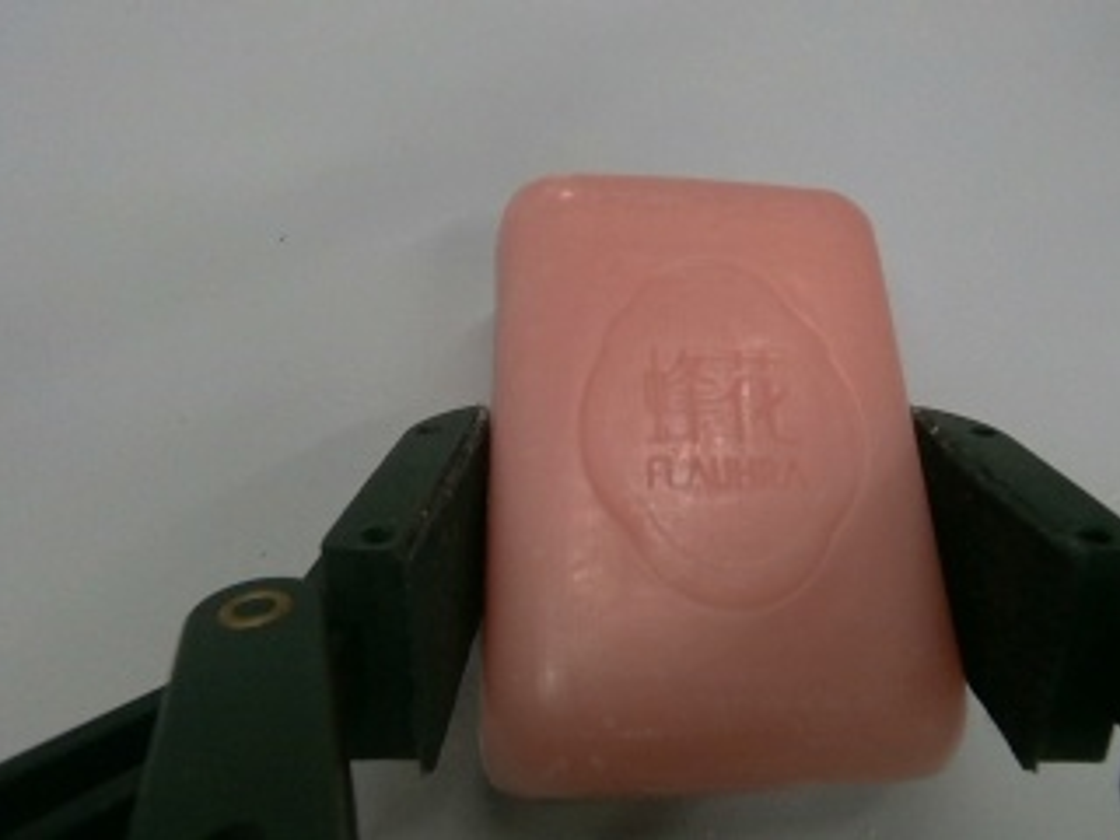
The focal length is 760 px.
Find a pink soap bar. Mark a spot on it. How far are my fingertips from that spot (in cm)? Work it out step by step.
Where the fingertips would meet: at (681, 470), depth ≈ 11.4 cm
Pink soap bar: at (722, 645), depth ≈ 7.4 cm
Ahead = object depth - fingertip depth = 7.4 - 11.4 = -4.0 cm
Right of the fingertips ≈ 0.1 cm
Down from the fingertips ≈ 1.5 cm
Straight-line distance = √(ahead² + right² + down²) = √((-4.0)² + 0.1² + 1.5²) = 4.3 cm
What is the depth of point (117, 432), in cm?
10.9
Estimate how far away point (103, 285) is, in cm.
11.8
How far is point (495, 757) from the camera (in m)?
0.073
